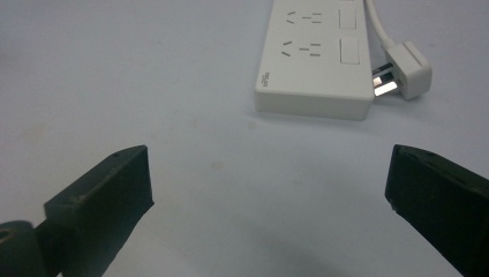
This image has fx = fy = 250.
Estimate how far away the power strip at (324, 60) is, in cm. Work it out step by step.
Actual size: about 8.3 cm
Edges: (262, 60), (369, 60)
Size in pixels = 369 - 262 = 107 px
Distance from the camera = focal length * actual size / size in pixels = 250 * 8.3 / 107 = 19.4 cm
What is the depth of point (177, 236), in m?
0.16
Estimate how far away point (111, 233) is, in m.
0.07
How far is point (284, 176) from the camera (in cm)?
17.5
